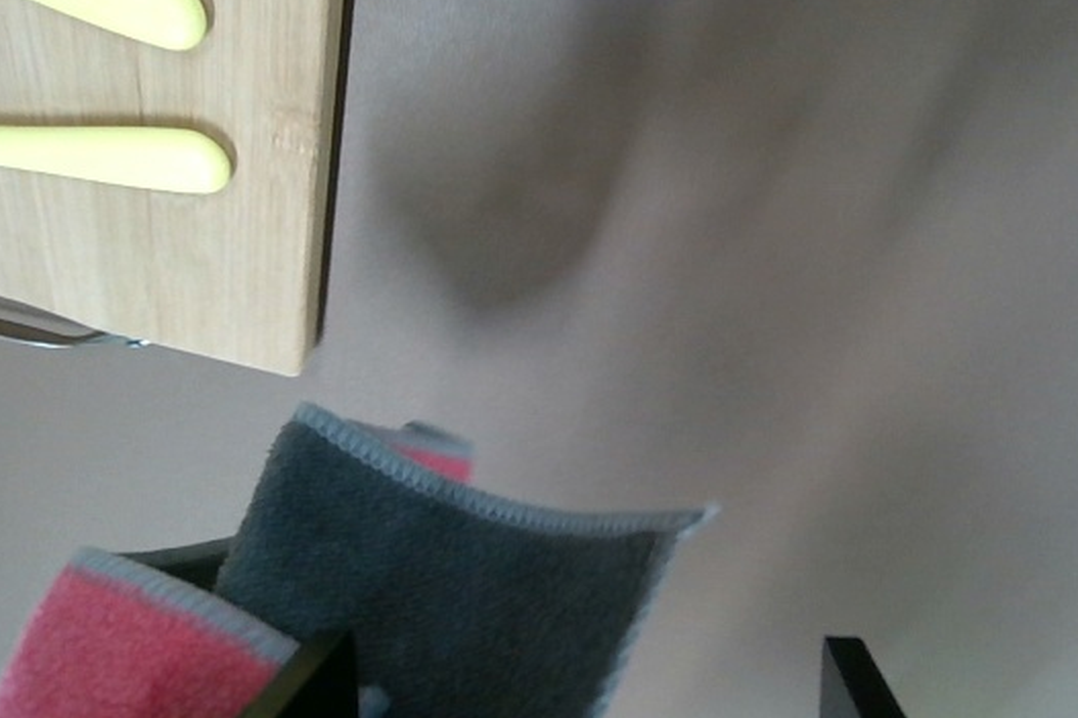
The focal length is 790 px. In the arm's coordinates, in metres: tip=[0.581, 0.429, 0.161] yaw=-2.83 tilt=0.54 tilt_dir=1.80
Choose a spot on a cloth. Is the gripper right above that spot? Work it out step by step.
Cloth: at (493, 610)
Spot straight below the gripper: (595, 651)
Gap right in the image ~ -0.019 m
Gap up in the image ~ 0.013 m
Image right, in the arm's axes = (cos(yaw), sin(yaw)) = (cos(-2.83), sin(-2.83)) = (-0.952, -0.307)
Image up, in the arm's axes = (-sin(yaw), cos(yaw)) = (0.307, -0.952)
Move = gap right * image right + gap up * image up = -0.019 * (-0.952, -0.307) + 0.013 * (0.307, -0.952) = (0.022, -0.007) m
New position = tip + move = (0.581, 0.429) + (0.022, -0.007) = (0.603, 0.422) m
Length of the move = sqrt(0.022**2 + (-0.007)**2) = 0.023 m
Lined up (within 0.02 m)? 0.023 >= 0.02, so no
